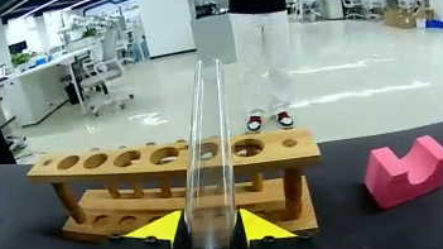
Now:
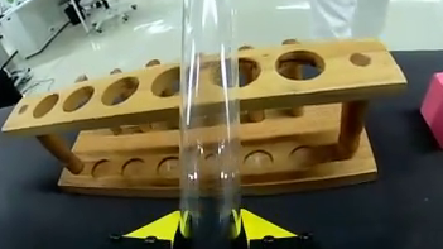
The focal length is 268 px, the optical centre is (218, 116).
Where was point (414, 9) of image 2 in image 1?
[399, 98]
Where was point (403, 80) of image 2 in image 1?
[318, 153]
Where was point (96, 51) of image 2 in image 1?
[91, 133]
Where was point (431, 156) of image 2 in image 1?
[372, 216]
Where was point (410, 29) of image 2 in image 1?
[395, 118]
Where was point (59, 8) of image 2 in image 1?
[60, 84]
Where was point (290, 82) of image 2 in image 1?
[239, 158]
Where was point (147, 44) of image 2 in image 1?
[140, 133]
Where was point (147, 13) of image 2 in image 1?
[143, 104]
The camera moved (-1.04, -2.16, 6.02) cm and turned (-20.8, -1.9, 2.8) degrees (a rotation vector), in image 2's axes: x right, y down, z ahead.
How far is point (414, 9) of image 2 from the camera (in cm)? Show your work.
Match in image 1: (399, 98)
Lens distortion: too large to triangulate
Depth ≈ 166.2 cm
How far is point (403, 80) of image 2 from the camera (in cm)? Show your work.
Match in image 1: (318, 153)
Lens distortion: too large to triangulate
Depth ≈ 9.2 cm
